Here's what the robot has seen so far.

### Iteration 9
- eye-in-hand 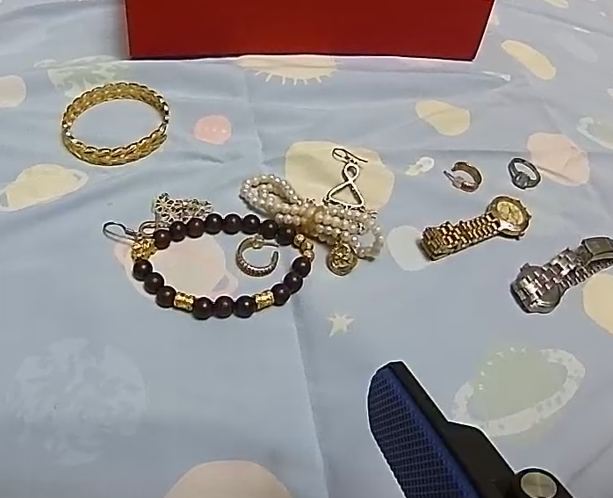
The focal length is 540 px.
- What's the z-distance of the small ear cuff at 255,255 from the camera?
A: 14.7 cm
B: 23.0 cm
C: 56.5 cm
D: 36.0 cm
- B
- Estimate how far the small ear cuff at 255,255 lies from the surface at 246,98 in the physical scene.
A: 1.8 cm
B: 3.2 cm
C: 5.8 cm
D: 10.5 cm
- D
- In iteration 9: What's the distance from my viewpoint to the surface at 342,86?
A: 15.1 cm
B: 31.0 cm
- B
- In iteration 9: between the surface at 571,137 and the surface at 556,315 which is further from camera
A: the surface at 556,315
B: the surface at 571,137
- B

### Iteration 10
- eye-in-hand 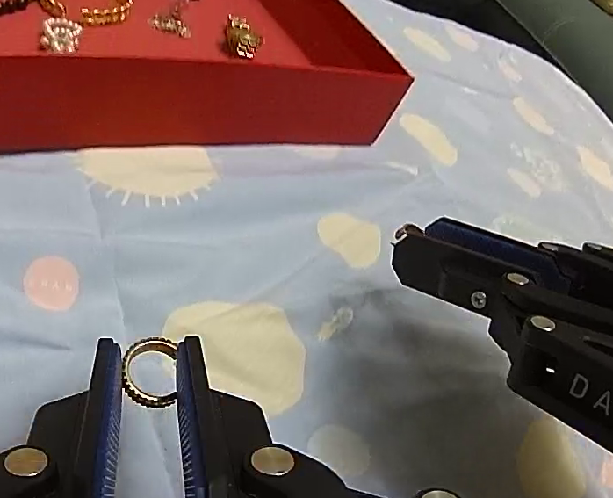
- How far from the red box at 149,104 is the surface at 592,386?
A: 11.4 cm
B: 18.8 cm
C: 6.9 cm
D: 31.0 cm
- B
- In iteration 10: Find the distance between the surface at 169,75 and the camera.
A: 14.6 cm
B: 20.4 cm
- B
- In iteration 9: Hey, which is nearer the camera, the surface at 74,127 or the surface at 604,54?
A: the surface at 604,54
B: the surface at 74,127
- B
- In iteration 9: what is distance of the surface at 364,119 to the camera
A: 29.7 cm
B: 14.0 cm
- A
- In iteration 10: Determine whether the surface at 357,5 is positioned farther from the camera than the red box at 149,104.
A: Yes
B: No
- A
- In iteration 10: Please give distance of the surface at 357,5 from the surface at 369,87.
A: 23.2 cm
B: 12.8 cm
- A
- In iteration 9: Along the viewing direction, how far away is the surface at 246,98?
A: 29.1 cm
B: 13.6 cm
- A
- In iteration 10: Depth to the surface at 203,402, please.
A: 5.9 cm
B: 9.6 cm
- B
